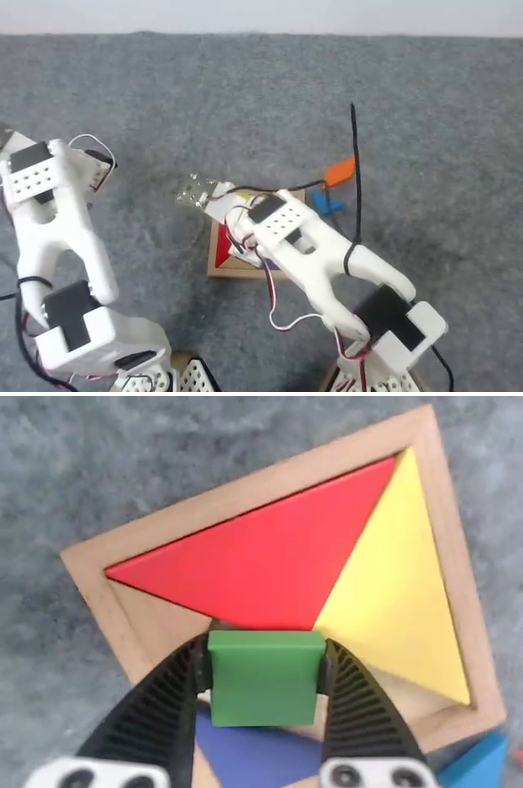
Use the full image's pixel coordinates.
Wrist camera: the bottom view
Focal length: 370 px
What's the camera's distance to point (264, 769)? 13.8 centimeters
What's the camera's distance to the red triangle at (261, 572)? 11.7 centimeters
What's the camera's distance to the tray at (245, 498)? 11.2 centimeters
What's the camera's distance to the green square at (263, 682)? 11.7 centimeters
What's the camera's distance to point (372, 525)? 11.7 centimeters
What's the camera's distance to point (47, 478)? 11.3 centimeters
